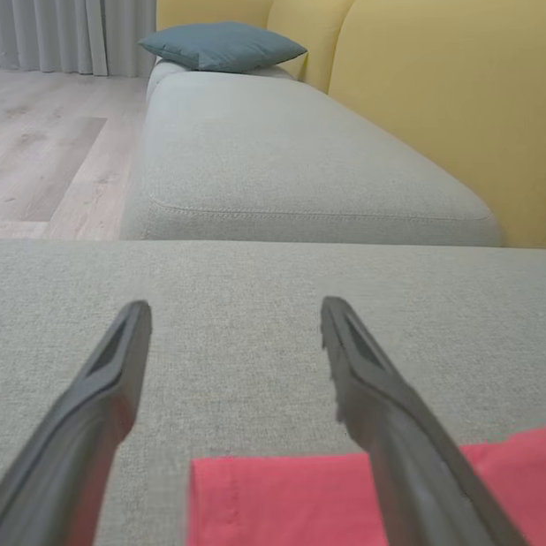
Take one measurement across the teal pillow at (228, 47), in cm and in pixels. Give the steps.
True span ≈ 63.0 cm
Edges: (142, 47), (303, 47)
Apparent span = 303 - 142 = 161 px
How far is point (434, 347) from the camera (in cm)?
28.3
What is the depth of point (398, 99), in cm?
103.5
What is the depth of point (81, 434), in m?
0.07
